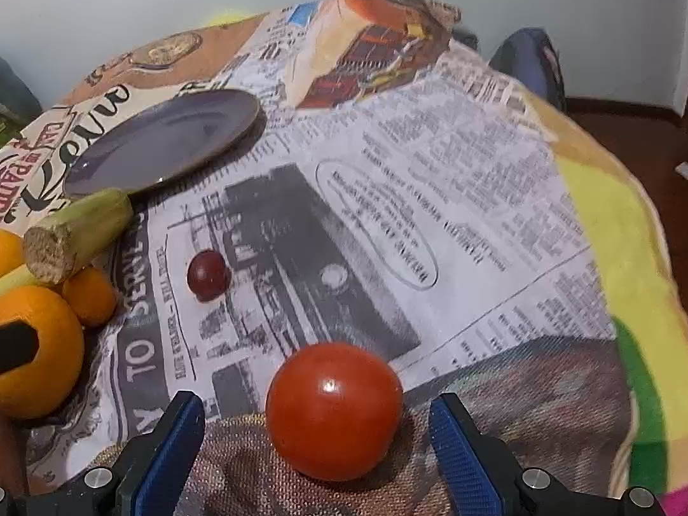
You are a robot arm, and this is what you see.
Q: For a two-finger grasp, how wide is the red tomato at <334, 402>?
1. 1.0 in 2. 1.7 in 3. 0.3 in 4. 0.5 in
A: 2. 1.7 in
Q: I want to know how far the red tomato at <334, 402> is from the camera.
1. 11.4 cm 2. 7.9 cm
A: 1. 11.4 cm
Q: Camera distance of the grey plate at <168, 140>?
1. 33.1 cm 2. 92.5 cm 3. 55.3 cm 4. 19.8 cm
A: 1. 33.1 cm
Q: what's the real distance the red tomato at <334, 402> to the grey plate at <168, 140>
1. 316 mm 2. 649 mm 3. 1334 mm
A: 1. 316 mm
